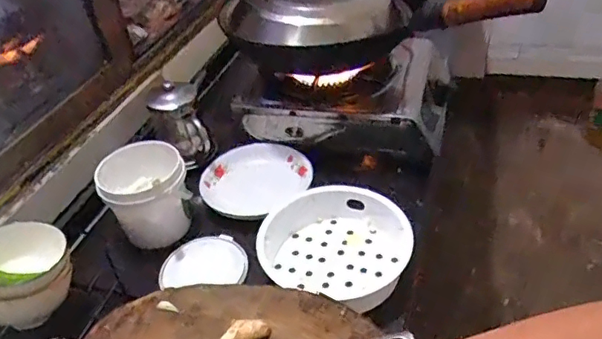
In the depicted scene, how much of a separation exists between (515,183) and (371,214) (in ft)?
4.15

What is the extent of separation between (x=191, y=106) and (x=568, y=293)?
1469 millimetres

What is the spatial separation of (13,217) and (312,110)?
18.84 inches

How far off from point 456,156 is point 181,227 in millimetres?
1305

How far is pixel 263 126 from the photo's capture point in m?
0.90

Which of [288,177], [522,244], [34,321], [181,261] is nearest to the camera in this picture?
[34,321]

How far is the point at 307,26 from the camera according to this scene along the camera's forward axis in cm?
79.4

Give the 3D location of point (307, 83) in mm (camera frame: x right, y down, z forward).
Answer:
(11, -148, 890)

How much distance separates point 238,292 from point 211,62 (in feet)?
1.35

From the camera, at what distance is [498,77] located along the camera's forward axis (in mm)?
1955

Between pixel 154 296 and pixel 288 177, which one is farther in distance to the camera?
pixel 288 177

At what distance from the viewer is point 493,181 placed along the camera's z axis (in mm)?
1854

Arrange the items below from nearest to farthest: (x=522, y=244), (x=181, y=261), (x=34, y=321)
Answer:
(x=34, y=321), (x=181, y=261), (x=522, y=244)

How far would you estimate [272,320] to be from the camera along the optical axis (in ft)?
1.93

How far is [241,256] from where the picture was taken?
2.478 ft

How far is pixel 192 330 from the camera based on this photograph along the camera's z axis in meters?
0.59

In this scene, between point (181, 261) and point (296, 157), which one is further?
point (296, 157)

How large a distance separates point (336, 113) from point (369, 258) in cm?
25.2

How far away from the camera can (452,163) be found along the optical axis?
182.7cm

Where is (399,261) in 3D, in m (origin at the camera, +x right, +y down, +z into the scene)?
(0.139, 0.130, 0.730)

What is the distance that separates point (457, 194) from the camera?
1.81 meters

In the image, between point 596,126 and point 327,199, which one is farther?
point 596,126

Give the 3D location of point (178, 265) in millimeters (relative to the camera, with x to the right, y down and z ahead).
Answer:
(-176, 138, 743)
